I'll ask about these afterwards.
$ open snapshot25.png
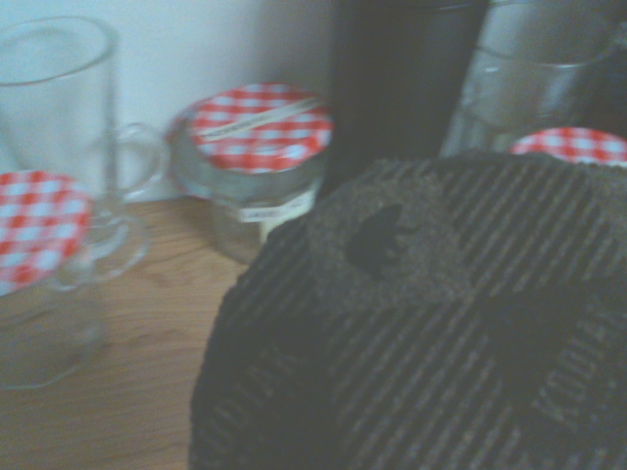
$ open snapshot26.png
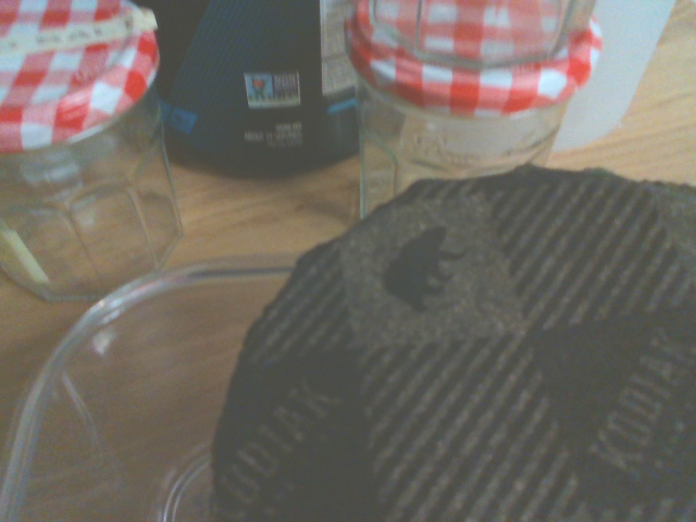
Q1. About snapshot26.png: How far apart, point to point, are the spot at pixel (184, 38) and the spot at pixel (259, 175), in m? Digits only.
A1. 0.065

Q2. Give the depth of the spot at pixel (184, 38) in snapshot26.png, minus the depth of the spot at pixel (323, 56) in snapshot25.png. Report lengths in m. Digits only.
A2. -0.228

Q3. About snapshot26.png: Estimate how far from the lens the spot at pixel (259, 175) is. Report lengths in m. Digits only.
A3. 0.277

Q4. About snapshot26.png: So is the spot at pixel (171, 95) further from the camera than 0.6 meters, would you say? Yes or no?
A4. No.

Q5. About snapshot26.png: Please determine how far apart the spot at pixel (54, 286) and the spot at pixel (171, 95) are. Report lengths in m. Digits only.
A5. 0.083

